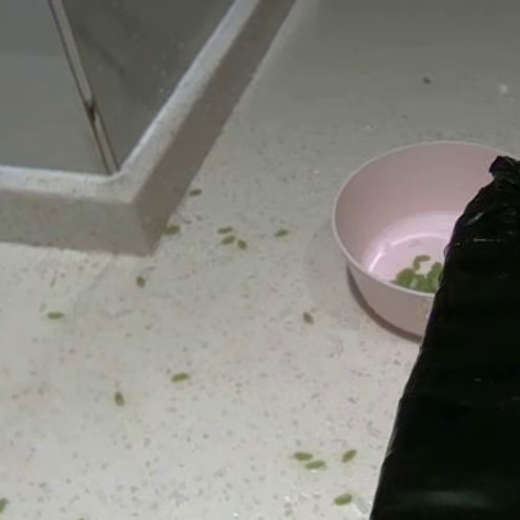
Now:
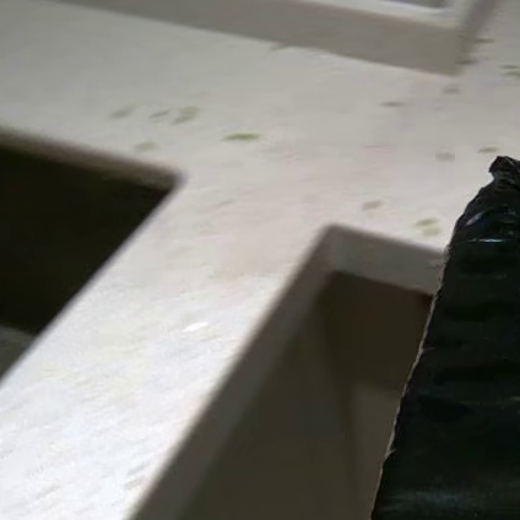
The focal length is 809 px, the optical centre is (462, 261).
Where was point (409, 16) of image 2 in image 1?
[67, 191]
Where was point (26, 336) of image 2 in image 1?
out of view
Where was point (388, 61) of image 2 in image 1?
[57, 245]
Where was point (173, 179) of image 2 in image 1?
out of view
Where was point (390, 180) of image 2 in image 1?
[35, 453]
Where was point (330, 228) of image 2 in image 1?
out of view
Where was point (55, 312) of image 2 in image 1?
out of view
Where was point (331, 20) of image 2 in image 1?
out of view
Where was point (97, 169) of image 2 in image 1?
out of view
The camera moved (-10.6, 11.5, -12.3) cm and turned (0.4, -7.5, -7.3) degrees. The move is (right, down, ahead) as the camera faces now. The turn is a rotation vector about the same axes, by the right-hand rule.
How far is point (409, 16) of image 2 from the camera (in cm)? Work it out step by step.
Match in image 1: (67, 191)
Lens distortion: small
Without the rotation = (67, 191) rotated by (-0.4, 7.5, 7.3) degrees = (202, 160)
Parallax in x = 202 − 409 = -207 px
Pixels from centre = 202 − 462 = -260 px
Depth = (focal length × move right − pixels from centre × move ahead) ÷ parallax = (809 × (-10.6) − (-260) × (-12.3)) ÷ (-207) = (-8575.4 − 3198) ÷ (-207) = -11773.4 ÷ (-207) = 56.9 cm
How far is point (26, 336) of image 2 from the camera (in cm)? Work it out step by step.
Match in image 1: out of view, so can't triangulate
Depth by eye ≈ 65.4 cm
